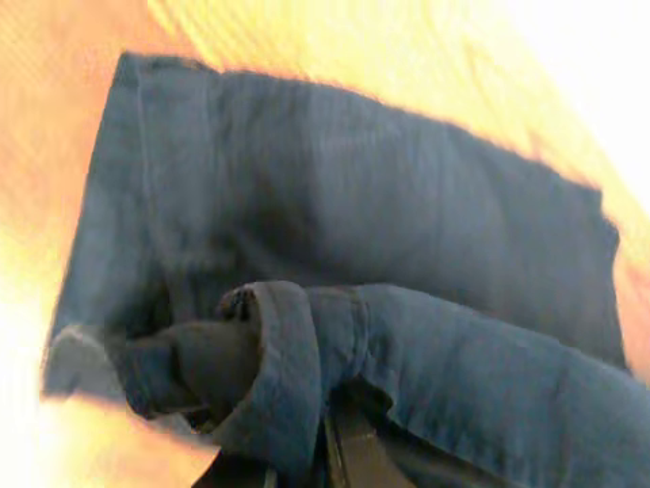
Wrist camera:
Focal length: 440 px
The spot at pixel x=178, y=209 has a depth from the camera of 249 millimetres.
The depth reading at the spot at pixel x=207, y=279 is 249 millimetres.
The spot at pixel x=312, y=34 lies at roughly 334 millimetres from the camera.
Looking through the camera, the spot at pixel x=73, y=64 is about 239 millimetres away.
